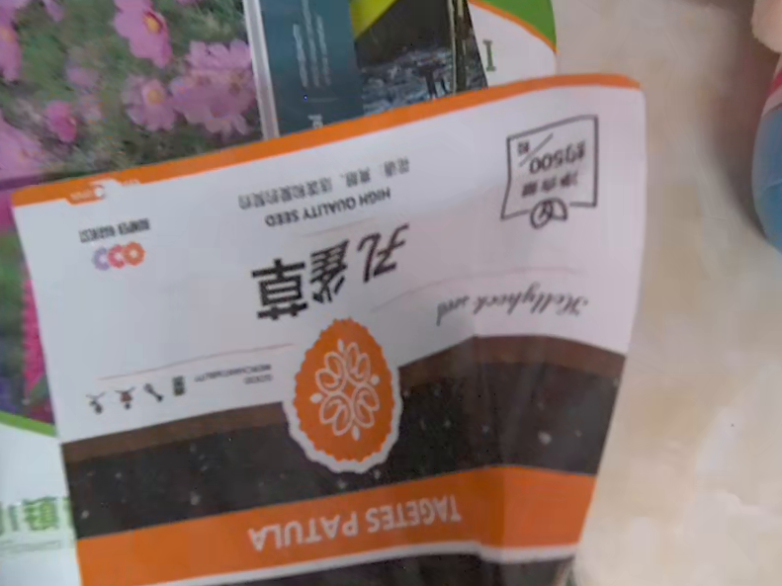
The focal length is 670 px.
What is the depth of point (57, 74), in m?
0.16
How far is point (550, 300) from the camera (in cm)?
10.3
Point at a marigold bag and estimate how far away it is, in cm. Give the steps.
Pixel: (337, 462)
Edge pixels: (81, 585), (585, 511)
Apparent span = √((585 - 81)² + (585 - 511)²) = 509 px
Physical span ≈ 8.6 cm
Depth = focal length · physical span / apparent span = 670 · 8.6 / 509 = 11.3 cm
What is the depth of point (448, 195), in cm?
11.1
